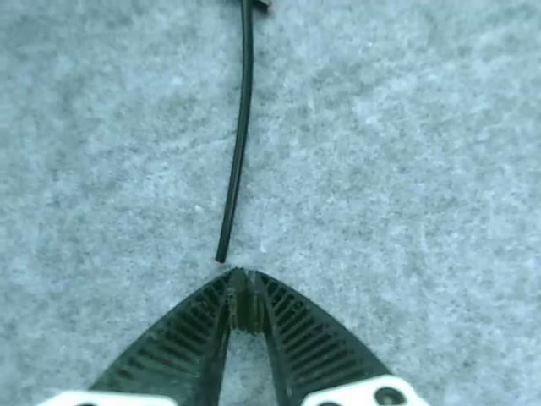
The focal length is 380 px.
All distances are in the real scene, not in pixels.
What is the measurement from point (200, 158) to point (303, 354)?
69 mm

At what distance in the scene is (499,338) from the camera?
12.1 cm

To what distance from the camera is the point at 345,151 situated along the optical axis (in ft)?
0.396

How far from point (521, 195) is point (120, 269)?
0.430ft

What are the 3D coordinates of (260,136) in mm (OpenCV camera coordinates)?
(-6, -22, 123)

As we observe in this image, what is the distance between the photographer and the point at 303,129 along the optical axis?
0.121 meters

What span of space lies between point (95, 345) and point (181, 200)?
0.059 m

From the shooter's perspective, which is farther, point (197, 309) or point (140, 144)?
point (140, 144)

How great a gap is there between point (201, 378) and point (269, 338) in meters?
0.022

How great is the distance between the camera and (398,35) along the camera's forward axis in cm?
11.7

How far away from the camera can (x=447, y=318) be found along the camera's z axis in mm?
121

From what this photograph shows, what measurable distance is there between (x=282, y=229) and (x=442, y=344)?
2.47 inches

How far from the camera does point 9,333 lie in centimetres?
13.5

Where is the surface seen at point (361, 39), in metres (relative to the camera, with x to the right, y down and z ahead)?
(0.025, -0.051, 0.118)

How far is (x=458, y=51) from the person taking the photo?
0.116 metres

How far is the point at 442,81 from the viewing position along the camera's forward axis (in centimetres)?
11.7

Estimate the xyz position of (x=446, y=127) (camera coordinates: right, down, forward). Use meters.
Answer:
(0.051, -0.023, 0.117)

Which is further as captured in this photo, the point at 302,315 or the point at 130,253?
the point at 130,253

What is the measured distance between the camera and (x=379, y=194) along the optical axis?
12.1 centimetres

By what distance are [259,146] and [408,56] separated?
0.176ft

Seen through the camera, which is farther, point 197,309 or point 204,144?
point 204,144
